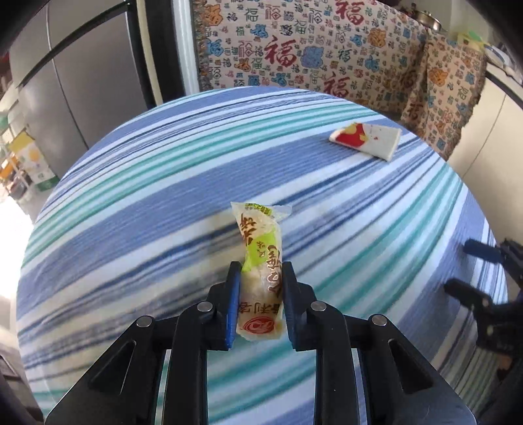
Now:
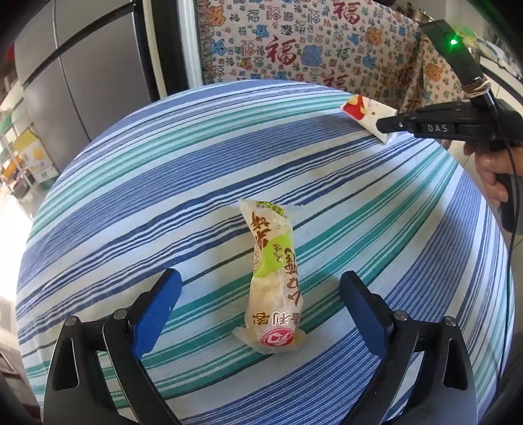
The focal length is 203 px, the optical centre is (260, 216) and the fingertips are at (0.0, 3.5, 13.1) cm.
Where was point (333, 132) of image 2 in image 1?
[331, 154]
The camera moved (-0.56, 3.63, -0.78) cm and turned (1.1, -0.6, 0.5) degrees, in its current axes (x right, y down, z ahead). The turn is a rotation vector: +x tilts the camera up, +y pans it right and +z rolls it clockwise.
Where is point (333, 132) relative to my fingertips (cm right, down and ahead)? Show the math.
Same point in image 1: (331, 154)
Lens distortion: too large to triangulate
Estimated depth ≈ 22.2 cm
Right of the camera ≈ 9.0 cm
Down from the camera ≈ -10.4 cm
From the fingertips = (right, down, depth) − fingertips = (9.0, -10.4, 22.2) − (0.0, 3.5, 13.1) = (9.0, -13.9, 9.1) cm
Between the fingers? no
